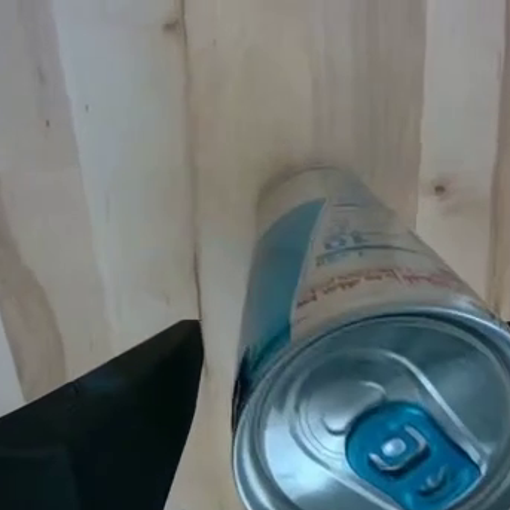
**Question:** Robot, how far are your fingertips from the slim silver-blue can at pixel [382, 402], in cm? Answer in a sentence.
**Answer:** The Euclidean distance from the gripper fingertips to the slim silver-blue can at pixel [382, 402] is 3.4 cm.

